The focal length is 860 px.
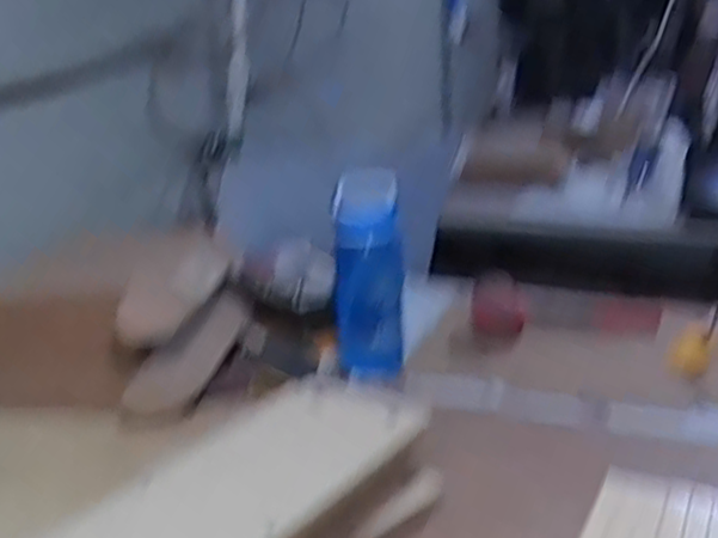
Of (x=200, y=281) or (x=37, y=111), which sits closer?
(x=200, y=281)

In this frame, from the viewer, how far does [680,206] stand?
7.290 feet

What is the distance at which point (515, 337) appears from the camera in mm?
1544

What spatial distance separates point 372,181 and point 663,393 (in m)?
0.56

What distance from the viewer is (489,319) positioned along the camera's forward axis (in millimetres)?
1566

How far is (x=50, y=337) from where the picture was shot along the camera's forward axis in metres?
1.20

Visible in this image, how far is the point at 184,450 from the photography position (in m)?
1.12

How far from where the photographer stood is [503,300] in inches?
62.77

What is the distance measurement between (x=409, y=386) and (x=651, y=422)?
0.34m

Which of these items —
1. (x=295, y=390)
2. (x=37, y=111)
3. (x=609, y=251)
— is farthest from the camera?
(x=609, y=251)

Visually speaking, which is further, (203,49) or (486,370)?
(203,49)

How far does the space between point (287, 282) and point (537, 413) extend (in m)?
0.57

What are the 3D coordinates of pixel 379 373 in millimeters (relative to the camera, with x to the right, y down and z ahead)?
(32, 163, 1344)

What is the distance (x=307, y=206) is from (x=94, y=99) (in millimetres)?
732

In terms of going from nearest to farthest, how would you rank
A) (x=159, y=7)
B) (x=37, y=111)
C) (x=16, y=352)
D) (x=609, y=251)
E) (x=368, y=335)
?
(x=16, y=352) → (x=368, y=335) → (x=37, y=111) → (x=159, y=7) → (x=609, y=251)

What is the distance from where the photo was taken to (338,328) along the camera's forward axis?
4.543ft

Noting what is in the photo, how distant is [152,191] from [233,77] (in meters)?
0.59

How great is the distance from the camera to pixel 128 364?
1.15 metres

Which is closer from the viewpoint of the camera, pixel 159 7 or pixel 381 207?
pixel 381 207

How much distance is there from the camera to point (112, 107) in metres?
1.61

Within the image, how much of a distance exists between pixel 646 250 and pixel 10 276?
1626 mm

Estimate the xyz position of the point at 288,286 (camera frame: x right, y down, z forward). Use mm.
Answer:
(-130, 32, 1598)

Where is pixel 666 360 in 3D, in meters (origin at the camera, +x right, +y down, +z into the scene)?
(0.471, 0.140, 1.318)
